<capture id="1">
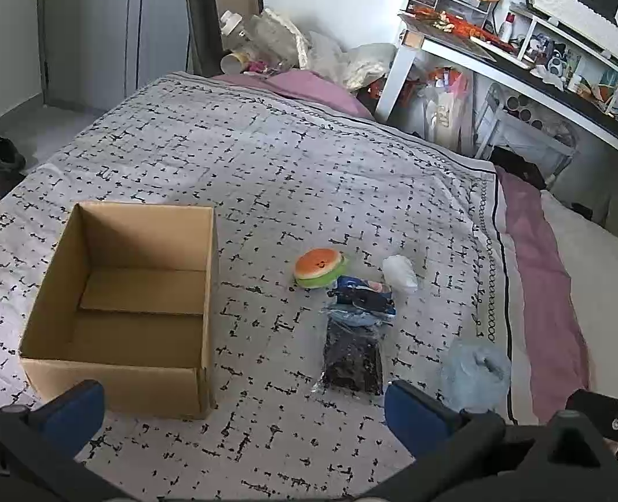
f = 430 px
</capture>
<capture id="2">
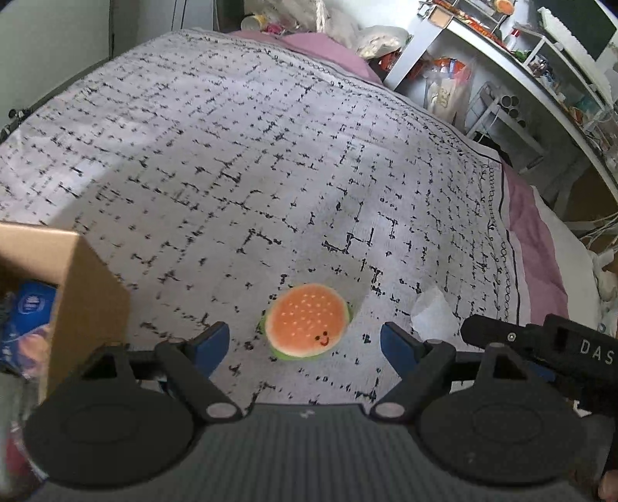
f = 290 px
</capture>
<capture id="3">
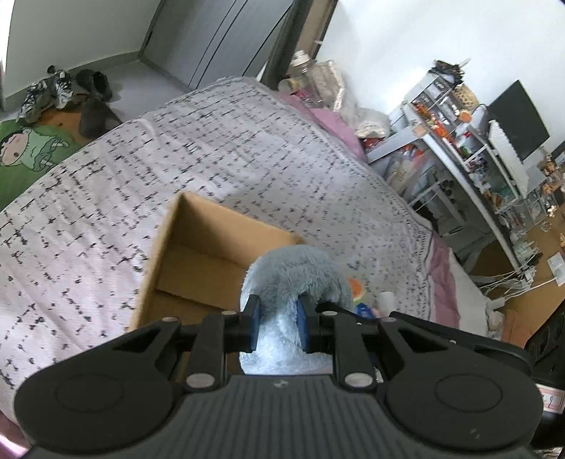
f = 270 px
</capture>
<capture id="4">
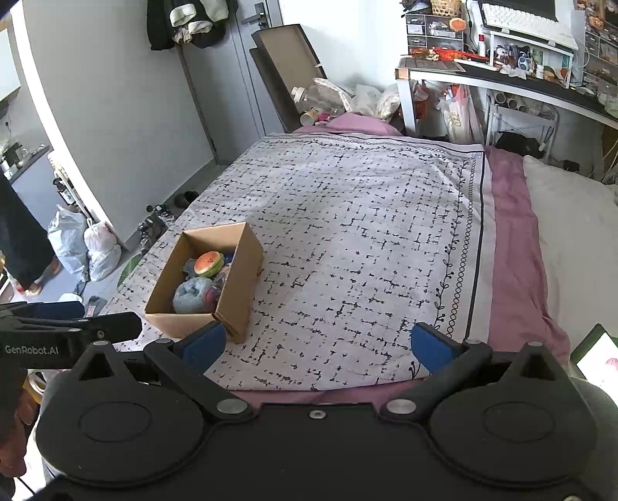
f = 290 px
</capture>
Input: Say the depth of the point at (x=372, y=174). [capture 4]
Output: Around 68.6 centimetres.
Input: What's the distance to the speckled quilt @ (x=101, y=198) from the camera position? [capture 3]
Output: Looks like 29.2 centimetres.
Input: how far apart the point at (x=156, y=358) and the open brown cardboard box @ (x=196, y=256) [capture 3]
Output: Somewhere around 27.2 centimetres.
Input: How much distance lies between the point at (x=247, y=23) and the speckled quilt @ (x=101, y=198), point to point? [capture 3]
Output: About 120.3 centimetres apart.
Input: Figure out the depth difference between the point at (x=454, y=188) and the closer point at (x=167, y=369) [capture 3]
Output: By about 98.1 centimetres.
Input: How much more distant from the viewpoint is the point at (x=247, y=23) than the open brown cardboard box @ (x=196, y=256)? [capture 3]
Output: 69.1 centimetres more distance.
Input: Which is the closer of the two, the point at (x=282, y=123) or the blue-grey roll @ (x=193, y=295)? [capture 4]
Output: The blue-grey roll @ (x=193, y=295) is in front.
